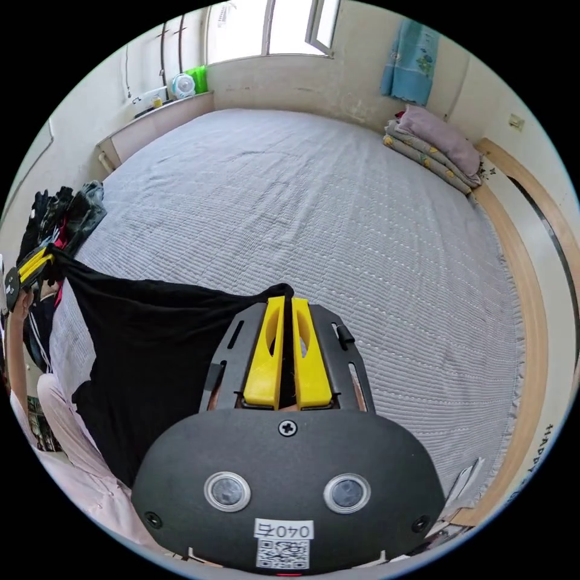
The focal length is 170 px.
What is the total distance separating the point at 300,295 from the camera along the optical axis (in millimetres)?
299

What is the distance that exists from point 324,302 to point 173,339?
0.886 feet

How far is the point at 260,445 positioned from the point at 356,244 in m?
0.386

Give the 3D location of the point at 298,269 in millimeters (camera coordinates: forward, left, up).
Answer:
(318, -14, 50)

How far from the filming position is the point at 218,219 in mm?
356

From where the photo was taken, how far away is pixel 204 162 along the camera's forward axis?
1.570 feet

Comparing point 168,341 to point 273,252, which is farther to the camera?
point 273,252

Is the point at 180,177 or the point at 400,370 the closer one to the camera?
the point at 400,370

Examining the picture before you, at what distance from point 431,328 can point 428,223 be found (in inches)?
14.74

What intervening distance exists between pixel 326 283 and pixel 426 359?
26.4cm

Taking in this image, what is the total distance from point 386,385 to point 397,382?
2.5 cm

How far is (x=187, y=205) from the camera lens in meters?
0.373

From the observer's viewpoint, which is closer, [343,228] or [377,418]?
[377,418]

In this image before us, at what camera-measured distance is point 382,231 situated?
377mm

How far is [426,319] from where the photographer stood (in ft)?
0.969

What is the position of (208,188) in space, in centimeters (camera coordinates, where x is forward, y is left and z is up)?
(40.6, 24.7, 32.0)

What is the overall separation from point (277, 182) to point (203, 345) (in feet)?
1.498

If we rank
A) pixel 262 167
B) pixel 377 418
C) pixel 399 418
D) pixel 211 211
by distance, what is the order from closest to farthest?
pixel 377 418, pixel 399 418, pixel 211 211, pixel 262 167

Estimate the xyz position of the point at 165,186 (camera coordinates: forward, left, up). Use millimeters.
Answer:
(417, 438, 380)

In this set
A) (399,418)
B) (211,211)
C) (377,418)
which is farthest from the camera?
(211,211)

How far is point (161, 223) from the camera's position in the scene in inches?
13.76

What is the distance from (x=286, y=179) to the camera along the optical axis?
434 mm

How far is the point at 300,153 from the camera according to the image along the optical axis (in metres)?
0.519
